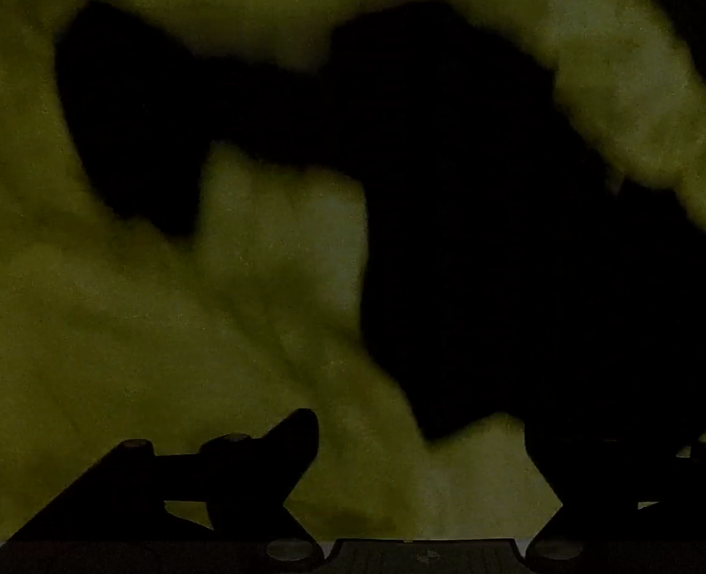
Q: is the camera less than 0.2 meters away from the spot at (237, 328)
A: no
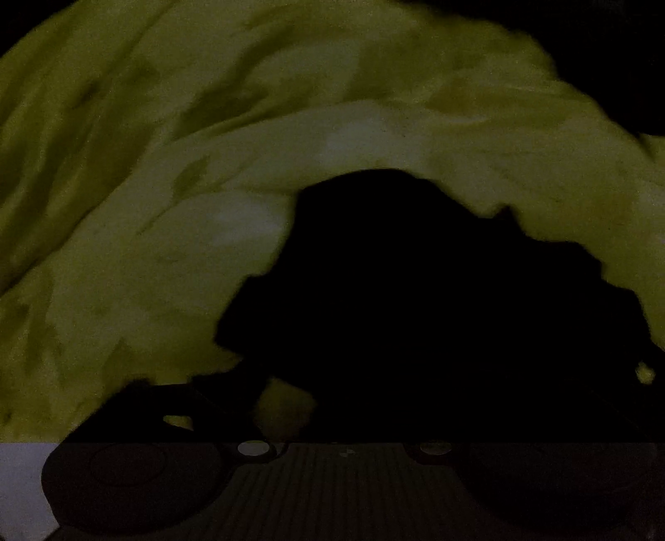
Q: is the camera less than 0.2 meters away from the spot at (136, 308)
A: yes
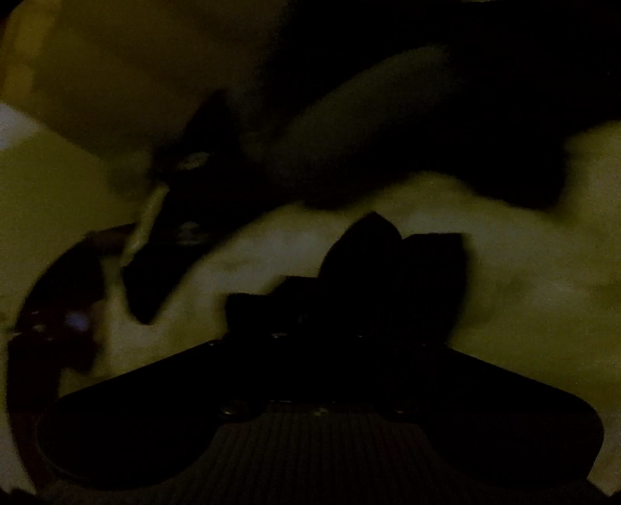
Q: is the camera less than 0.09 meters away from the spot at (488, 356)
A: no
